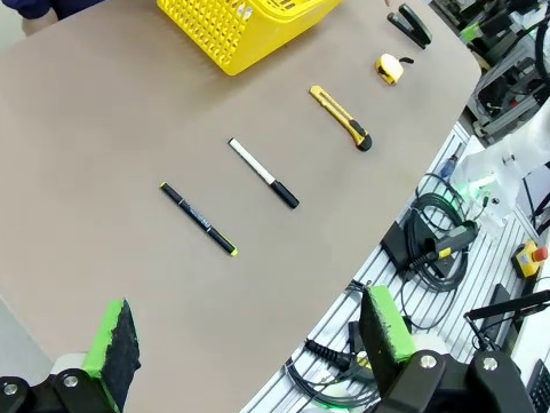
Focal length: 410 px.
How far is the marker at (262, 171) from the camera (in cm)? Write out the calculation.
True span ≈ 13.7 cm
Edges: (230, 139), (296, 206)
Span in pixels = √((296 − 230)² + (206 − 139)²) = 94 px
Depth = focal length × true span / span in pixels = 410 × 13.7 / 94 = 59.8 cm
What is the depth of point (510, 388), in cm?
7.3
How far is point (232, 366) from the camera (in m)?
0.482
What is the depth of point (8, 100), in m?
0.521
